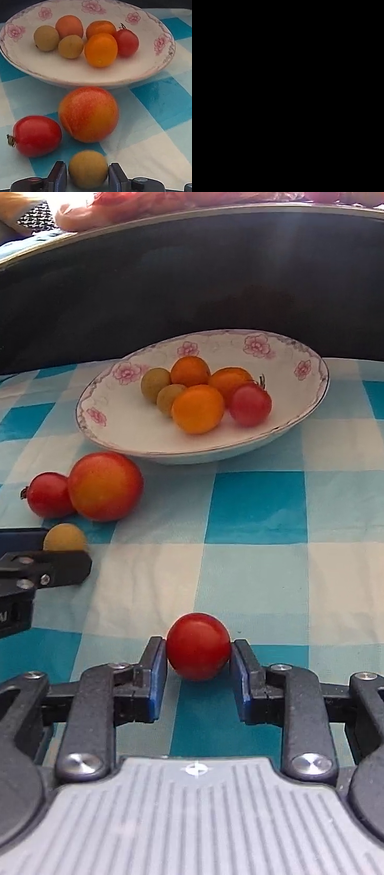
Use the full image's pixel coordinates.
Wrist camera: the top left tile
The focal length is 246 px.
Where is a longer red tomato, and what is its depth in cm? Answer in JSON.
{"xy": [37, 134], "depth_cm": 16.7}
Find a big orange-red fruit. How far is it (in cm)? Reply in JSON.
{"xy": [89, 113], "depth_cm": 16.7}
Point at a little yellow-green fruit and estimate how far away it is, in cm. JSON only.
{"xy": [88, 168], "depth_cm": 15.1}
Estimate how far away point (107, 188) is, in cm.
16.8
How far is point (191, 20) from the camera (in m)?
0.356
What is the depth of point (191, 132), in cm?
20.7
